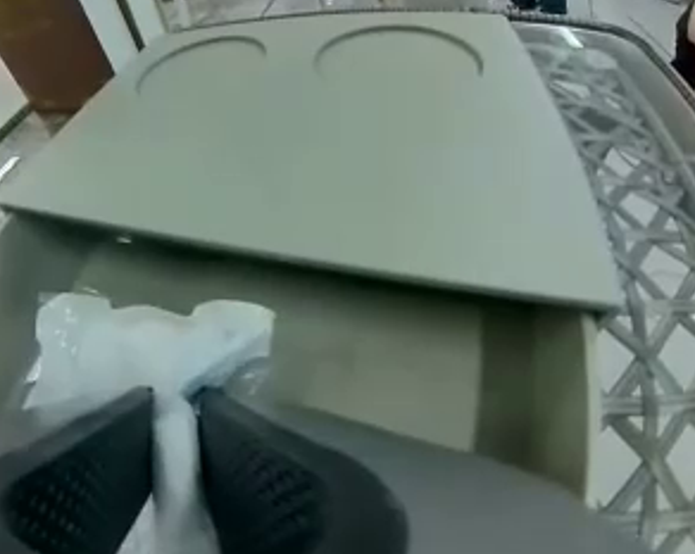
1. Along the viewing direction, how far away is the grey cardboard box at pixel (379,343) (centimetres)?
About 13.5 centimetres from the camera.
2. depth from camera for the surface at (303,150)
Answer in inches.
I'd estimate 5.1 inches.
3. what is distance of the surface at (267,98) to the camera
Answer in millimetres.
Somewhere near 148 millimetres.
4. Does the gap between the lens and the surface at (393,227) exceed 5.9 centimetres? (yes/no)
yes
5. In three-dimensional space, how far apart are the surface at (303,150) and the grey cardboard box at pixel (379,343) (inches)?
Looks like 2.9 inches.
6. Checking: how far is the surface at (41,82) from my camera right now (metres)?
It's 0.214 metres away.
